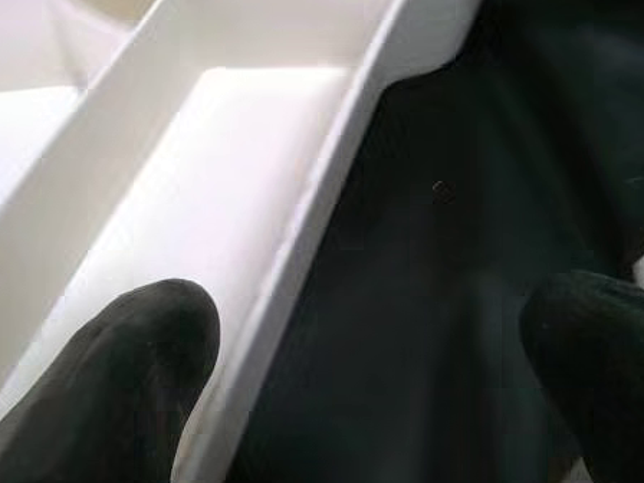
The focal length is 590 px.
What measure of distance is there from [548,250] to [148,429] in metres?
0.113

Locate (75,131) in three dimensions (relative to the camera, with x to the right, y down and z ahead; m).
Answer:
(-0.061, -0.027, 0.146)

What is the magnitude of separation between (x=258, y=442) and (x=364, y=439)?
0.072 feet

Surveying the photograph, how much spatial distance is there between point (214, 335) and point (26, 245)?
64 mm

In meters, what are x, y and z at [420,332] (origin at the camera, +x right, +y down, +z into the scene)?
(0.023, 0.021, 0.134)

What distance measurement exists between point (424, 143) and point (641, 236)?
0.064 metres

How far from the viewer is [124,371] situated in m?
0.070

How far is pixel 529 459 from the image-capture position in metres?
0.118

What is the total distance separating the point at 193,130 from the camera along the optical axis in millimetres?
182

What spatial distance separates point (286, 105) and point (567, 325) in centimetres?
12.4

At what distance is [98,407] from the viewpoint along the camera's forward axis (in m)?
0.064

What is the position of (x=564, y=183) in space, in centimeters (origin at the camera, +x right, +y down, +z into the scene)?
(6.7, -1.6, 16.1)

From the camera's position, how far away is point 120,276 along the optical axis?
0.152 m

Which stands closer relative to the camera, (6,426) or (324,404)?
(6,426)

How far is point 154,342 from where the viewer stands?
79 millimetres

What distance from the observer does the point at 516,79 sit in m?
0.182

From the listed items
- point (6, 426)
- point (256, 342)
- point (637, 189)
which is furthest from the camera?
point (637, 189)

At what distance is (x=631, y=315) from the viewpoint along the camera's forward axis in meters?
0.078

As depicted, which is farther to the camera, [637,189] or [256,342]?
[637,189]

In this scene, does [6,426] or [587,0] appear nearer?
[6,426]

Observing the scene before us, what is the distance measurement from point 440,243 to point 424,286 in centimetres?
1.4

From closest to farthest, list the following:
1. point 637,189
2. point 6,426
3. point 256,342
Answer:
1. point 6,426
2. point 256,342
3. point 637,189

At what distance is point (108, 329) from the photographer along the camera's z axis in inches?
2.98
